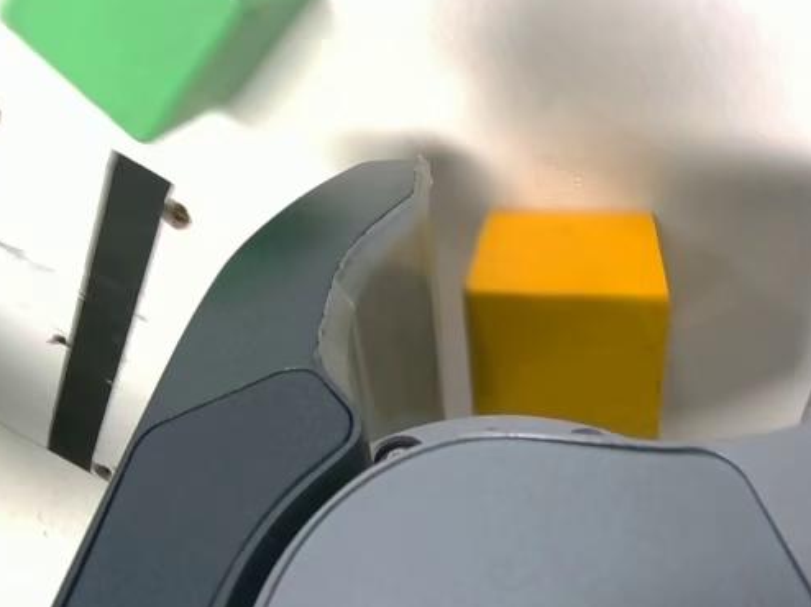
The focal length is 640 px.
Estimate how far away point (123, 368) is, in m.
0.225
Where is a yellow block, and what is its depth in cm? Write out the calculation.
Location: (545, 330)
Edge pixels: (469, 321), (668, 326)
Size in pixels = sqrt((668 - 469)^2 + (326 - 321)^2) = 199 px
True size ≈ 3.7 cm
Distance from the camera = focal length * true size / size in pixels = 640 * 3.7 / 199 = 11.9 cm
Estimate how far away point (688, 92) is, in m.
0.141
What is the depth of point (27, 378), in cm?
24.0
